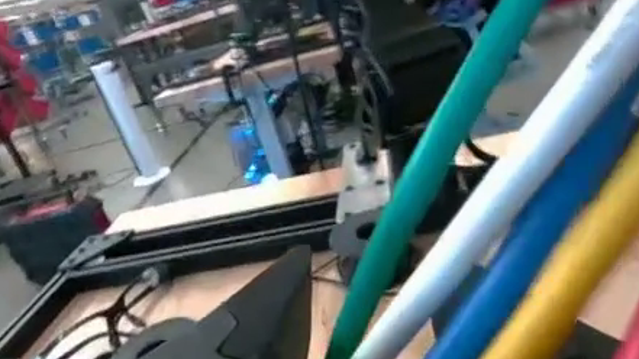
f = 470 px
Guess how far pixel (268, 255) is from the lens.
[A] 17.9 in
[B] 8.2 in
[A] 17.9 in
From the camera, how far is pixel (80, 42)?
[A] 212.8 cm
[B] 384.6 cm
[B] 384.6 cm
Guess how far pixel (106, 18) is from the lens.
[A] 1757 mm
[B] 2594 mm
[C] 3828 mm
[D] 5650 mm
[C] 3828 mm
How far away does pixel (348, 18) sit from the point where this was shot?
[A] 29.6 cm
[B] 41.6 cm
[B] 41.6 cm
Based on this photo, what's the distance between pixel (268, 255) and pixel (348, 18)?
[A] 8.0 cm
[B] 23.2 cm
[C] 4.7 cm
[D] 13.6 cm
[B] 23.2 cm
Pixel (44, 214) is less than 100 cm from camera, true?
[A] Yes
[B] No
[B] No
